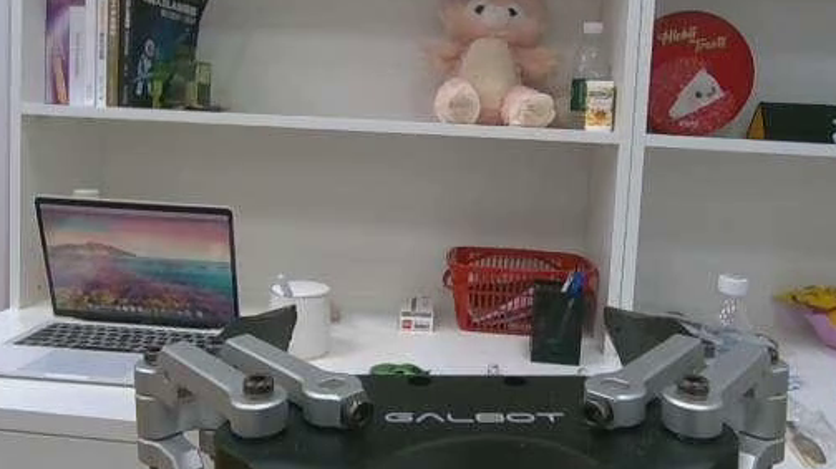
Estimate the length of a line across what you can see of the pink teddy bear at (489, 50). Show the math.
Actual size: about 19.8 cm
Edge pixels: (435, 49), (553, 53)
Size in the image = sqrt((553 - 435)^2 + (53 - 49)^2) = 118 px
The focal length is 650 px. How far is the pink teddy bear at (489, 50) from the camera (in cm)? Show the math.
Distance from the camera = focal length * actual size / size in the image = 650 * 19.8 / 118 = 109.1 cm
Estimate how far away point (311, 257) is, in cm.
125.9
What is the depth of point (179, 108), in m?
1.141
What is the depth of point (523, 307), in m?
1.067
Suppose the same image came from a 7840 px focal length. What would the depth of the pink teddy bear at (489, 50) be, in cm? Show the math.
Distance from the camera = focal length * actual size / size in the image = 7840 * 19.8 / 118 = 1315.5 cm
